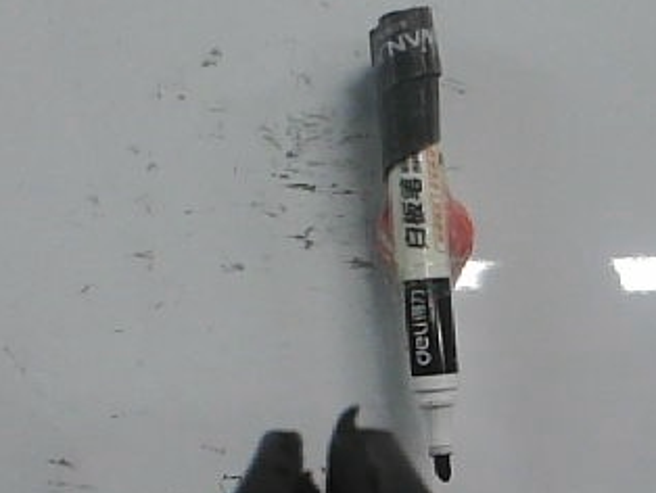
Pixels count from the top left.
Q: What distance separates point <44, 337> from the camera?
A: 32.0 centimetres, roughly.
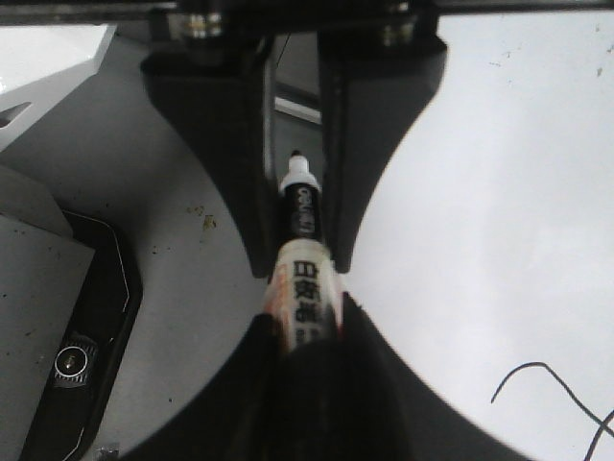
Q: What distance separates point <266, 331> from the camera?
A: 10.4 centimetres, roughly.
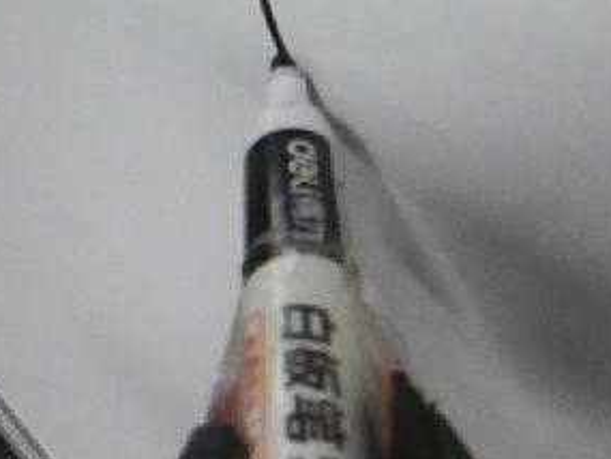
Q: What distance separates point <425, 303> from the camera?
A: 18.6 centimetres, roughly.
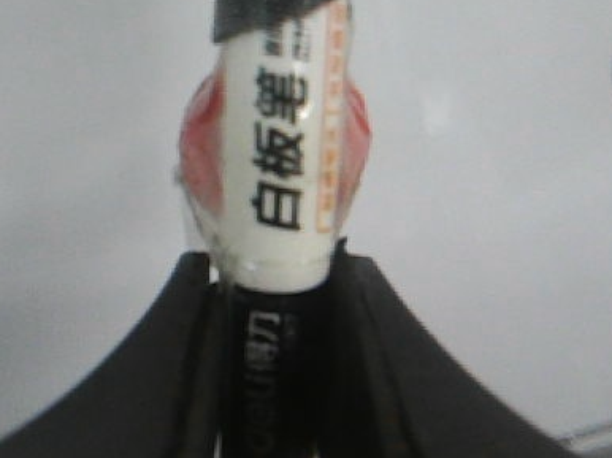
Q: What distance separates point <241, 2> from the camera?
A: 8.9 centimetres, roughly.
